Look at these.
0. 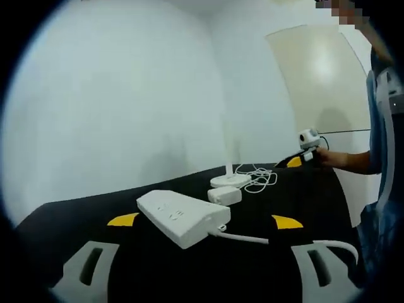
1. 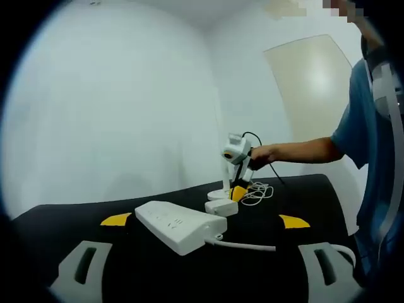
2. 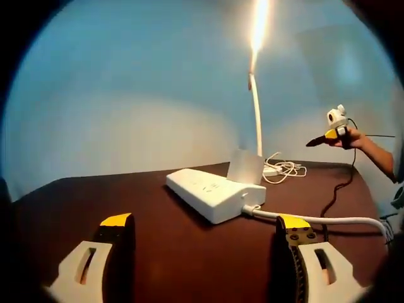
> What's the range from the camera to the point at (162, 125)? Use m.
Close to 0.579 metres.
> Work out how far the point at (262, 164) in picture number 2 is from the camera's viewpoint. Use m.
Maybe 0.224 metres.
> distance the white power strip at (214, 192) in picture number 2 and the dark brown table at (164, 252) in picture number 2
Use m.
Best guess: 0.098 metres.
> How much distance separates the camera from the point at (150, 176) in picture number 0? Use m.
Roughly 0.595 metres.
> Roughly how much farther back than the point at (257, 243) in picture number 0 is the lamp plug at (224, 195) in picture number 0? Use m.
0.140 metres, approximately.
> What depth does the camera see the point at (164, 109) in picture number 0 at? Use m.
Roughly 0.652 metres from the viewpoint.
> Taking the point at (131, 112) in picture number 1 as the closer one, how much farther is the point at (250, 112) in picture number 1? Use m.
0.281 metres more distance.
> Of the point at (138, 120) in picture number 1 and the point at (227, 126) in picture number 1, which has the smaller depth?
The point at (138, 120) in picture number 1.
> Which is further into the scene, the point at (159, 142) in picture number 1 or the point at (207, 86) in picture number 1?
The point at (207, 86) in picture number 1 is further away.
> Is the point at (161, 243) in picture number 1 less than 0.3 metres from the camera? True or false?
true
